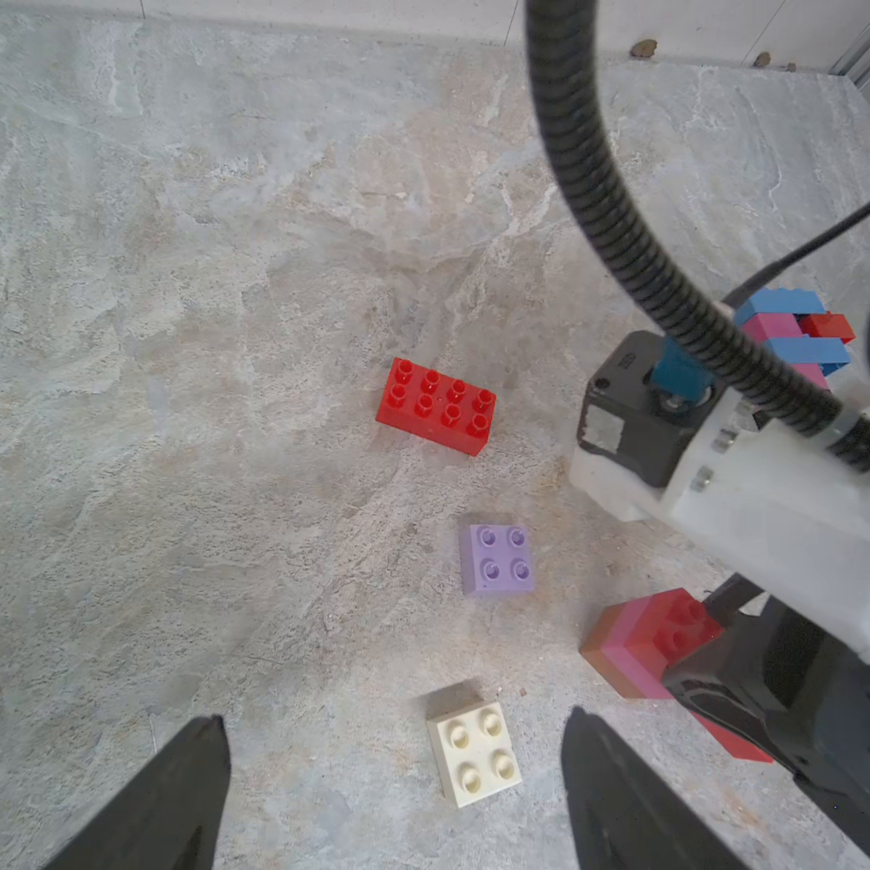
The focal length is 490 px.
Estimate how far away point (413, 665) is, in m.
0.230
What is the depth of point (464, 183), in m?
0.358
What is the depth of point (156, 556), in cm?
22.6
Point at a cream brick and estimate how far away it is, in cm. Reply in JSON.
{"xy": [475, 753], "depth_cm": 20.7}
